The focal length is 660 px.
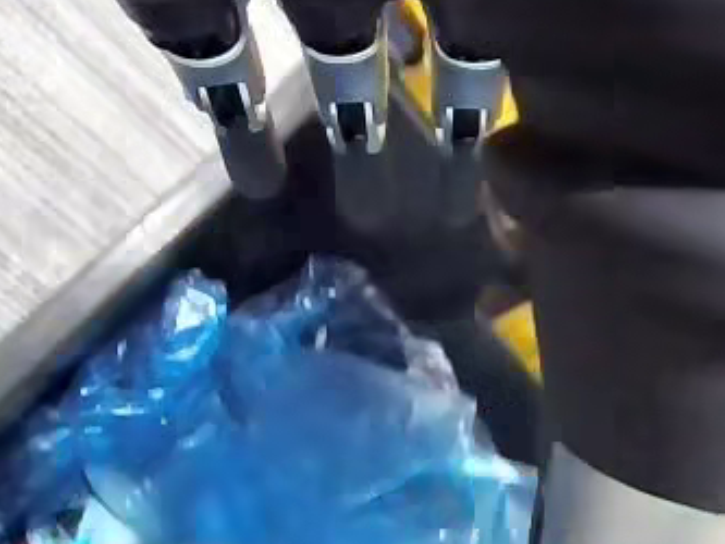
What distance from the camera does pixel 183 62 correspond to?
0.167 meters

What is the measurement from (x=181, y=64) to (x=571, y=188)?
13.0 cm

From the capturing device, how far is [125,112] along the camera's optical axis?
63.9cm

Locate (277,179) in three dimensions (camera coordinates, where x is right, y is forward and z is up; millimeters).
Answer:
(-24, 202, 27)

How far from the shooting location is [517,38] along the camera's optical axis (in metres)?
0.061

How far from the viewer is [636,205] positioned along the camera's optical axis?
0.057m

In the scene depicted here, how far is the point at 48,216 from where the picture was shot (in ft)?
1.885

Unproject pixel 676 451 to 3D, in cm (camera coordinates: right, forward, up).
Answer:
(3.4, 6.7, -2.0)

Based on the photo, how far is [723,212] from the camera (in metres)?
0.055

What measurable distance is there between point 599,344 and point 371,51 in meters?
0.108

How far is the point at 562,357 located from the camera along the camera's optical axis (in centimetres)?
7.0

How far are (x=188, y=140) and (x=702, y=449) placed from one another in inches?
25.31

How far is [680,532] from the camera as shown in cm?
7.1

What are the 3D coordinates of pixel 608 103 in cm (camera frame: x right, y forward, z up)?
(2.2, 5.8, 1.6)

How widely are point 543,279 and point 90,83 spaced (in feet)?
2.081

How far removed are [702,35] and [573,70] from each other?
0.013m

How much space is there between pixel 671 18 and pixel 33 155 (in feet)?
1.993

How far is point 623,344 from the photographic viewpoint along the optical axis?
6.4 cm
